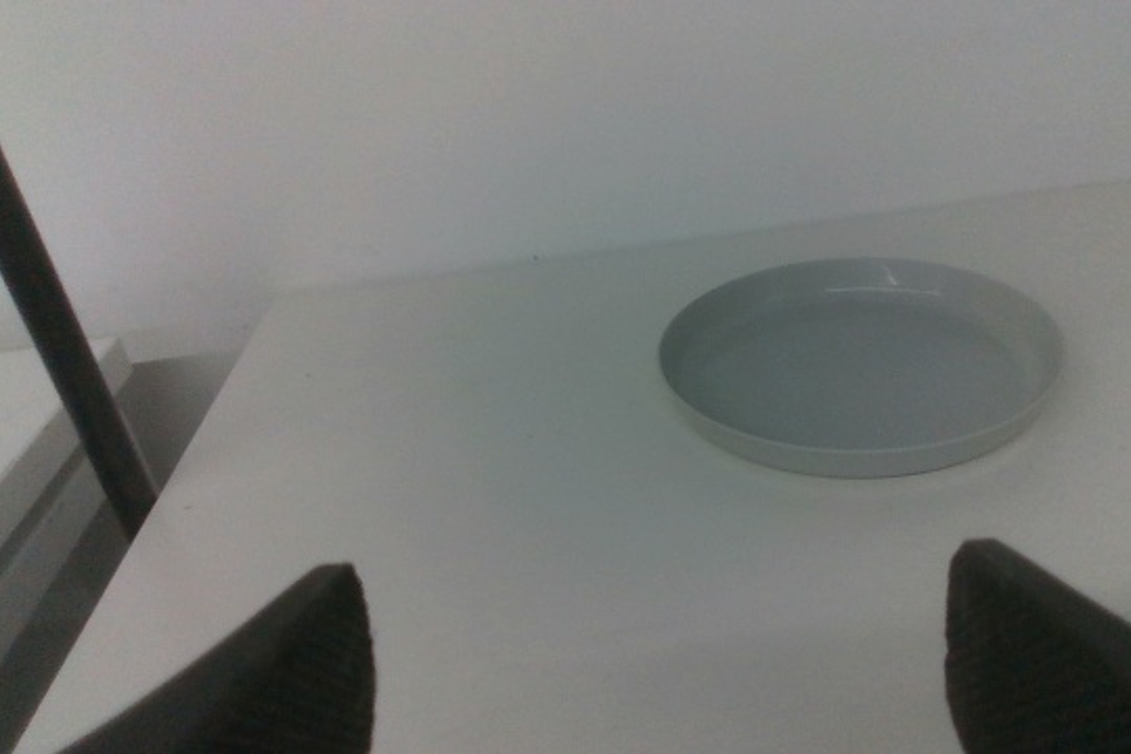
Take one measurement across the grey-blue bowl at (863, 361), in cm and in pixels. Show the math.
True size ≈ 18.6 cm
Edge pixels: (660, 368), (1058, 368)
Size in pixels = 1058 − 660 = 398 px
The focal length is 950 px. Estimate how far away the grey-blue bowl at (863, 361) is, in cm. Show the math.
Depth = focal length × true size ÷ size in pixels = 950 × 18.6 ÷ 398 = 44.4 cm
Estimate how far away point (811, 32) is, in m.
0.58
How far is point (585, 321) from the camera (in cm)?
56.0
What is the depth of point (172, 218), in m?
0.61
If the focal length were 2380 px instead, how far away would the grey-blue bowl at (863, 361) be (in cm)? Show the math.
Depth = focal length × true size ÷ size in pixels = 2380 × 18.6 ÷ 398 = 111.2 cm
